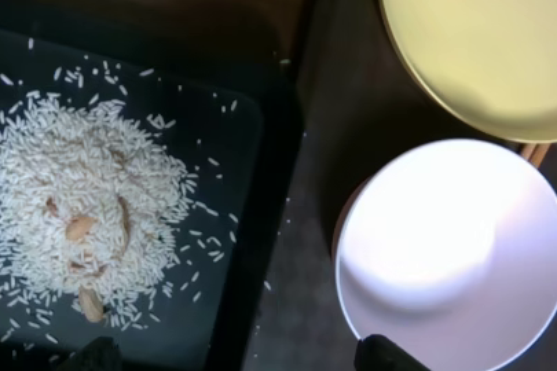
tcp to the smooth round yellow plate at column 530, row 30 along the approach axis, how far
Roughly 20 cm.

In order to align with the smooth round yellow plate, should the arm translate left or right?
Easy: right.

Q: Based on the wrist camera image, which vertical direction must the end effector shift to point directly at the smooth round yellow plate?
Nudge it up.

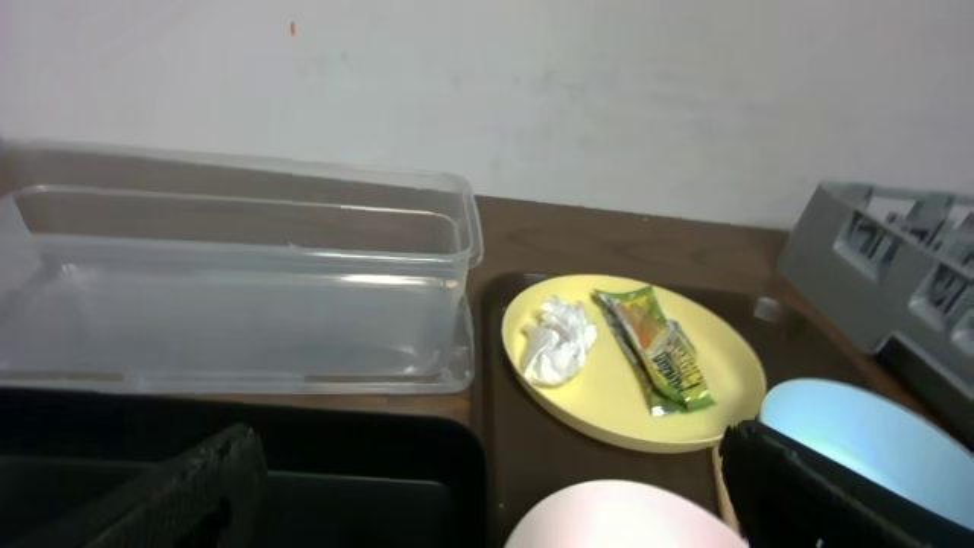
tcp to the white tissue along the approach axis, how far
Roughly 23 cm.

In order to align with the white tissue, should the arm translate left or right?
Easy: right.

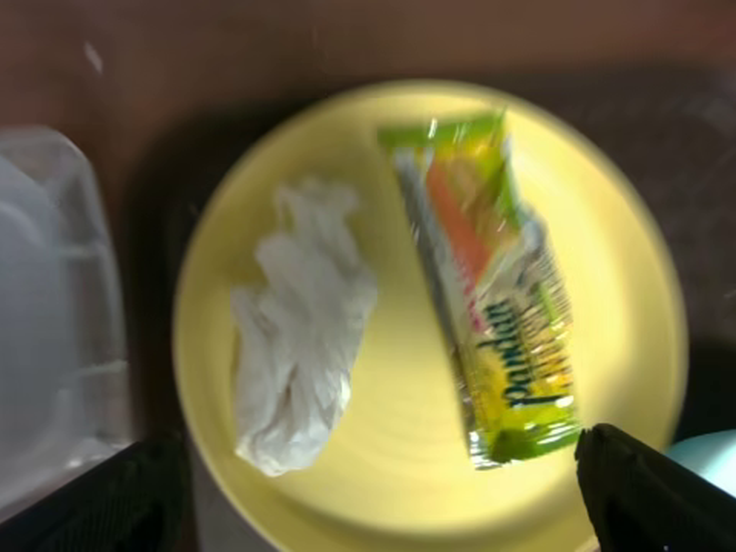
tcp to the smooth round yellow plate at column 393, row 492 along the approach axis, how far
Roughly 6 cm.

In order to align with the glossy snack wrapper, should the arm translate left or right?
Easy: right.

